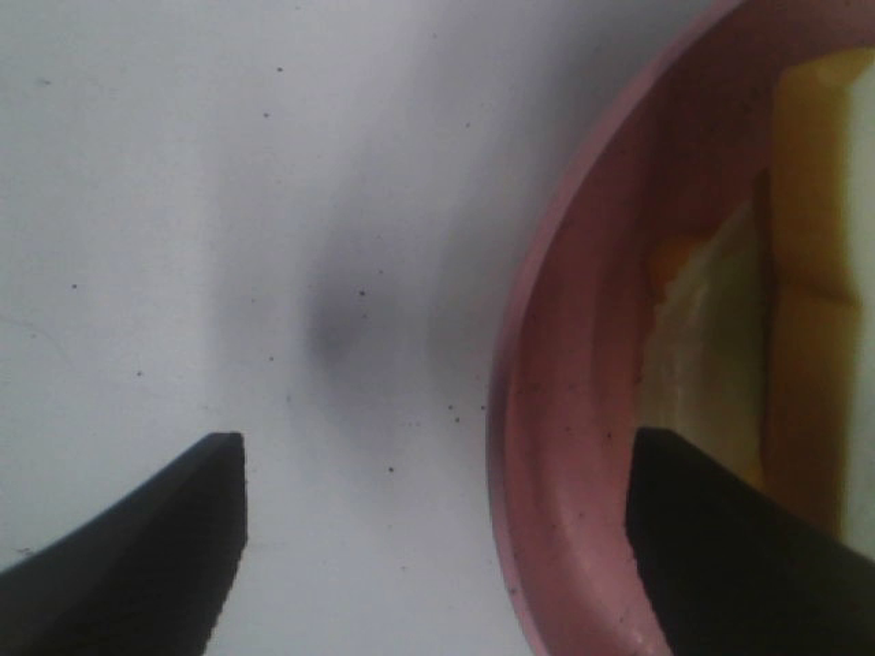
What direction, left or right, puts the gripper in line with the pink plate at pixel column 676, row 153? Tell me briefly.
Right, judging by the image.

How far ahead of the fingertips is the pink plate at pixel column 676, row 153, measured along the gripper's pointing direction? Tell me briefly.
Something like 47 millimeters.

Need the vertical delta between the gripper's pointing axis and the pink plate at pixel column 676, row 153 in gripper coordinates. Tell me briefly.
Roughly 50 millimeters up.

